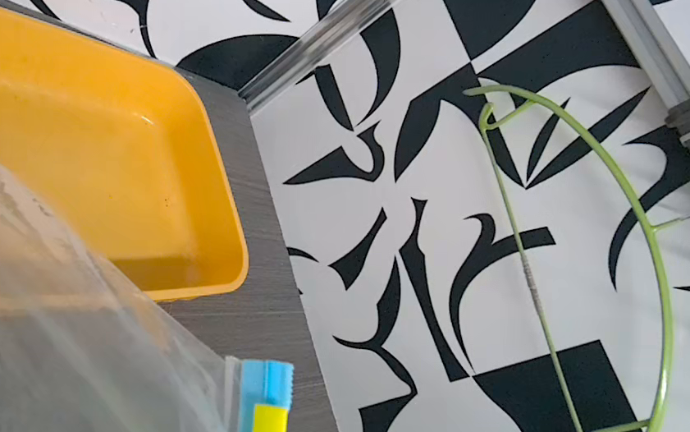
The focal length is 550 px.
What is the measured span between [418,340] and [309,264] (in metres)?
0.184

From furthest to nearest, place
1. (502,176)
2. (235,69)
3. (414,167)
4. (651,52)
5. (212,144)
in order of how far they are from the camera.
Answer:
(235,69)
(414,167)
(502,176)
(651,52)
(212,144)

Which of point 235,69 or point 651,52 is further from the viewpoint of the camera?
point 235,69

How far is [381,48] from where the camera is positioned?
0.797 metres

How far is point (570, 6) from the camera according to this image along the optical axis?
0.686 metres

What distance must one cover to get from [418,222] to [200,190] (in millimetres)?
295

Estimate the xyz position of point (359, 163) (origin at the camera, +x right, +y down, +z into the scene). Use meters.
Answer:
(0.012, -0.068, 0.796)

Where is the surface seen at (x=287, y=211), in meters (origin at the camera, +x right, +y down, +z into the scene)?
(-0.092, -0.006, 0.850)

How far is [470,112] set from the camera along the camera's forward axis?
72.8cm

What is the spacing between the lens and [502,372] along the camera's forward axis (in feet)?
2.239

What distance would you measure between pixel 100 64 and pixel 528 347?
539 mm

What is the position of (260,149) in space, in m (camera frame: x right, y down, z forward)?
(-0.139, -0.099, 0.885)

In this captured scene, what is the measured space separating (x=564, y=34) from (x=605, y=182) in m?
0.159

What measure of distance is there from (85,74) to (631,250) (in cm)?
56.6

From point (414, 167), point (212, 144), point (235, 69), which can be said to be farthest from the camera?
point (235, 69)

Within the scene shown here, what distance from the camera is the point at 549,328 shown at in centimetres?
66.4

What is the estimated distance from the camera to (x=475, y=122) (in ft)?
2.376

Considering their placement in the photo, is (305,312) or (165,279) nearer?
(165,279)

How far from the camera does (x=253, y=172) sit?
79.6cm

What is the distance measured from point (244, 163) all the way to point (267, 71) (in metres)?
0.149

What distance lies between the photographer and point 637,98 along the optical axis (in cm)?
64.8

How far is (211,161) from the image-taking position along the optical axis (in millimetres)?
579

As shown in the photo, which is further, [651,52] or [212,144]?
[651,52]
